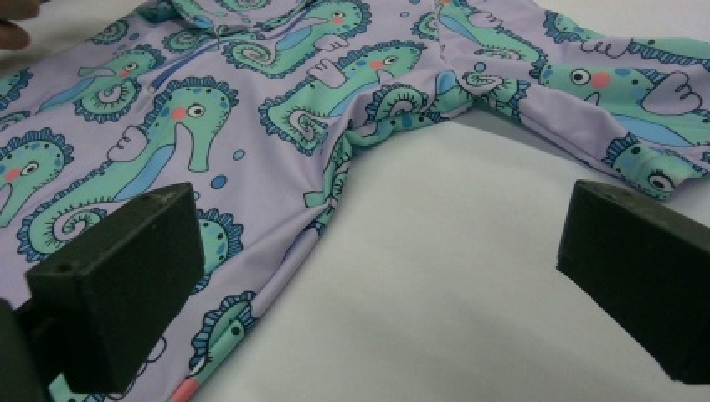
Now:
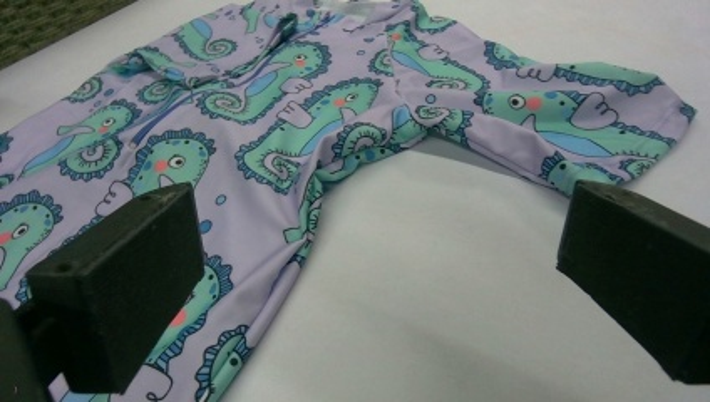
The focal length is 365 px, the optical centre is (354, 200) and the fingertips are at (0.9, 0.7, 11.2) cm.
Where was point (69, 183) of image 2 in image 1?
[83, 123]
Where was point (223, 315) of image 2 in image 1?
[229, 278]
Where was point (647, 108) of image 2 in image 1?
out of view
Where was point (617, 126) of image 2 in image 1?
[699, 114]
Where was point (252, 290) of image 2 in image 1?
[263, 255]
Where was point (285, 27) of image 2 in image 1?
out of view
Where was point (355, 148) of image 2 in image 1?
[392, 111]
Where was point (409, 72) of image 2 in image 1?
[457, 38]
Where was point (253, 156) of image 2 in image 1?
[278, 111]
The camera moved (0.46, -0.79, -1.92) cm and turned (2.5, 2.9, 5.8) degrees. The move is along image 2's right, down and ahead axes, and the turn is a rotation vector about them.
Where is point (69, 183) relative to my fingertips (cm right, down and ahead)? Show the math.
Same point in image 1: (83, 123)
Lens distortion: small
Without the rotation = (83, 123) rotated by (-2.5, -2.9, -5.8) degrees = (49, 166)
Disparity in x = 49 - 69 = -20 px
Pixels from centre = 49 - 354 = -305 px
Depth = (focal length × move right - pixels from centre × move ahead) / disparity = (365 × 0.46 - (-305) × (-1.92)) / (-20) = (167.9 - 585.6) / (-20) = -417.7 / (-20) = 20.9 cm
Right of the camera ≈ -16.5 cm
Down from the camera ≈ -1.0 cm
Offset = (right, down, depth) - fingertips = (-16.5, -1.0, 20.9) - (0.9, 0.7, 11.2) = (-17.4, -1.7, 9.7) cm
Between the fingers? no
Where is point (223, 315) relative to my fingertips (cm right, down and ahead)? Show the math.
Same point in image 1: (229, 278)
Lens distortion: small
Without the rotation = (229, 278) rotated by (-2.5, -2.9, -5.8) degrees = (216, 310)
Disparity in x = 216 - 223 = -7 px, too small to triangulate
Depth ≈ 14.8 cm
Right of the camera = (x - centre x) × depth / focal length = (223 - 354) × 14.8 / 365 = -5.3 cm
Down from the camera = (y - centre y) × depth / focal length = (315 - 200) × 14.8 / 365 = 4.7 cm
Offset = (right, down, depth) - fingertips = (-5.3, 4.7, 14.8) - (0.9, 0.7, 11.2) = (-6.2, 4.0, 3.6) cm
Between the fingers? no
